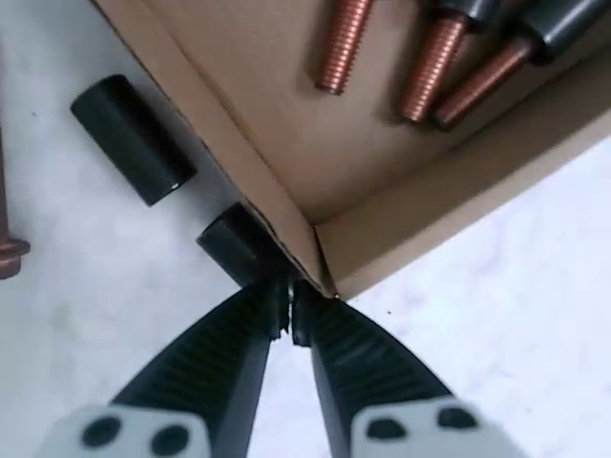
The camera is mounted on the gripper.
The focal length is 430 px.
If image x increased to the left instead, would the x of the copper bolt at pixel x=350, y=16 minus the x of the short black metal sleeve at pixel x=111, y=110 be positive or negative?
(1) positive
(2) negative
(2)
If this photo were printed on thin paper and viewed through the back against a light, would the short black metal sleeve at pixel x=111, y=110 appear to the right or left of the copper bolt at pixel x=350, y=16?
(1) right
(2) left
(1)
